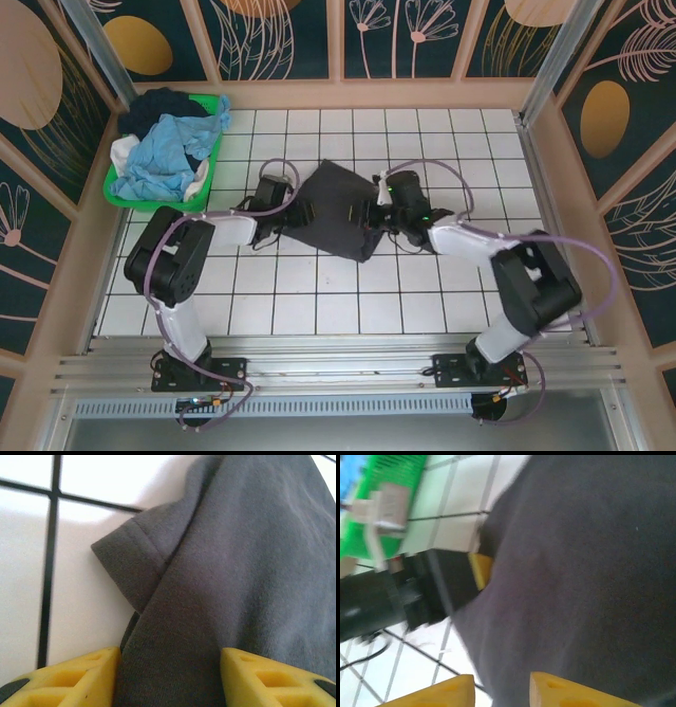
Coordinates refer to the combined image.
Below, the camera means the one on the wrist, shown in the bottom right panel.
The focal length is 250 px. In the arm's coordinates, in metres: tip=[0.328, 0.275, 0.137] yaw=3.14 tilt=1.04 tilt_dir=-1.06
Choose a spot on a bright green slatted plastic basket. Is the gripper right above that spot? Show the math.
Bright green slatted plastic basket: at (401, 470)
Going straight down, the gripper lands at: (611, 688)
Gap right in the picture ≈ -0.261 m
Gap up in the picture ≈ 0.353 m
Picture right, in the arm's axes = (cos(yaw), sin(yaw)) = (cos(3.14), sin(3.14)) = (-1.000, 0.002)
Picture up, in the arm's axes = (-sin(yaw), cos(yaw)) = (-0.002, -1.000)
Move = gap right × picture right + gap up × picture up = -0.261 × (-1.000, 0.002) + 0.353 × (-0.002, -1.000) = (0.260, -0.354) m
New position = tip + move = (0.328, 0.275) + (0.260, -0.354) = (0.588, -0.079) m
Length of the move = √(0.260² + (-0.354)²) = 0.439 m
Lined up (within 0.02 m)? 0.439 ≥ 0.02, so no
